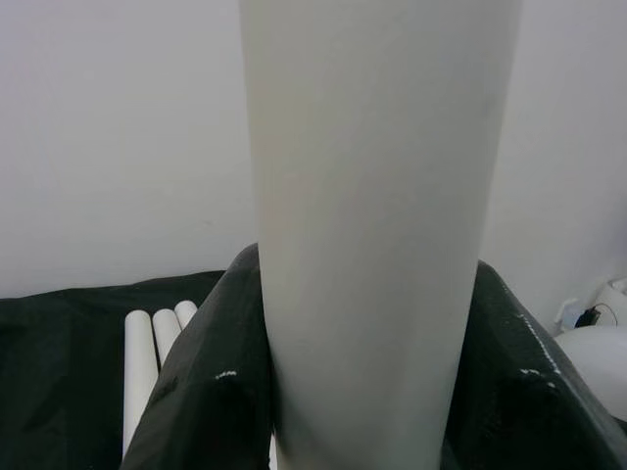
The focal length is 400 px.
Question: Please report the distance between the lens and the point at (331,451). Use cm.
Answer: 6.5cm

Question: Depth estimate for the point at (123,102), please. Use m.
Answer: 0.405m

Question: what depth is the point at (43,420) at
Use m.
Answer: 0.311m

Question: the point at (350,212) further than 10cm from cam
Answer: No

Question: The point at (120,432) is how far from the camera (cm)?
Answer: 31.6cm

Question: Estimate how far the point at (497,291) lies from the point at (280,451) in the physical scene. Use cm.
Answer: 4.8cm

